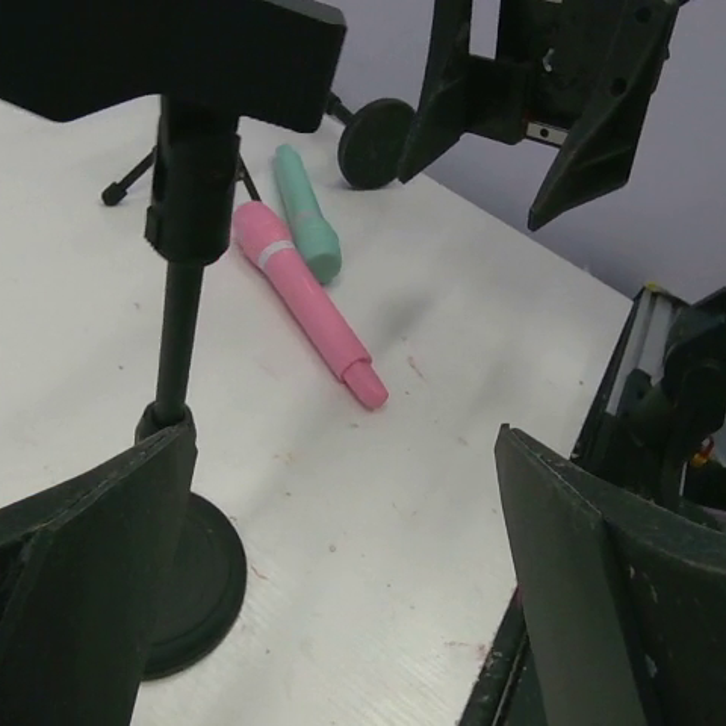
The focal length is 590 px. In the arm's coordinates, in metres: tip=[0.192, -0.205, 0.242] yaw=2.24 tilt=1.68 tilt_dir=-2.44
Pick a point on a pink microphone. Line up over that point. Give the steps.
Pink microphone: at (262, 233)
Spot straight below the gripper: (221, 717)
Gap right in the image: about -0.035 m, after correcting for the viewing angle (in raw pixels, the point is right of the landing spot)
Gap up in the image: about 0.376 m
Image right, in the arm's axes = (cos(yaw), sin(yaw)) = (cos(2.24), sin(2.24)) = (-0.620, 0.784)
Image up, in the arm's axes = (-sin(yaw), cos(yaw)) = (-0.784, -0.620)
Move = gap right * image right + gap up * image up = -0.035 * (-0.620, 0.784) + 0.376 * (-0.784, -0.620) = (-0.273, -0.261) m
Goal = tip + move = (0.192, -0.205) + (-0.273, -0.261) = (-0.081, -0.466) m
Distance to move = sqrt((-0.273)^2 + (-0.261)^2) = 0.378 m
Already lined up (within 0.02 m)? 0.378 >= 0.02, so no
